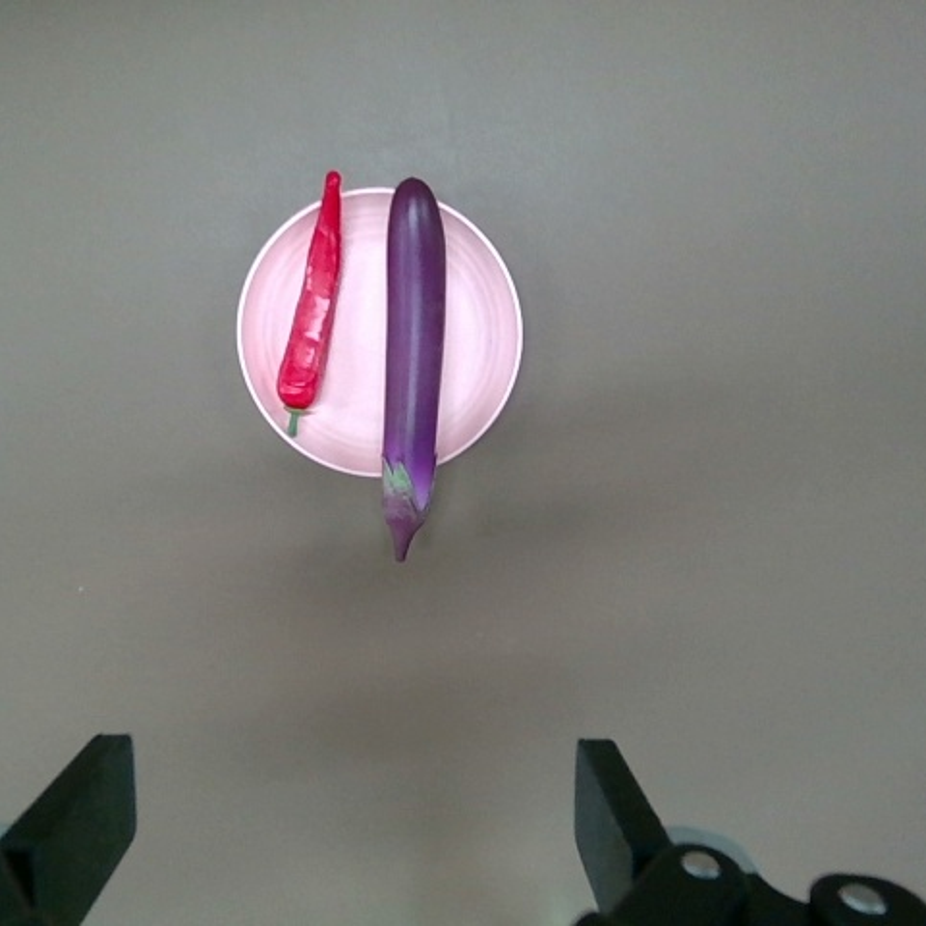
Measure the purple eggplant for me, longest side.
23.6 cm
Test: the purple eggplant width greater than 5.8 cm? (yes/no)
no
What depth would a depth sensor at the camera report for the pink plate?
54.9 cm
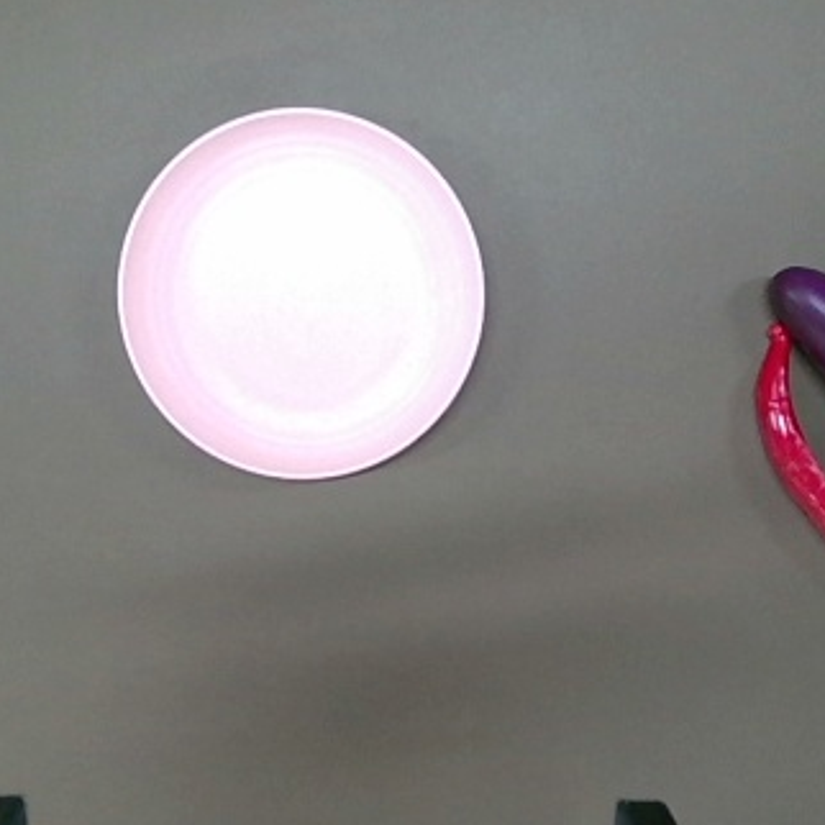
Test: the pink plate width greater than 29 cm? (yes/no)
no
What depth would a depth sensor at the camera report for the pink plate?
54.4 cm
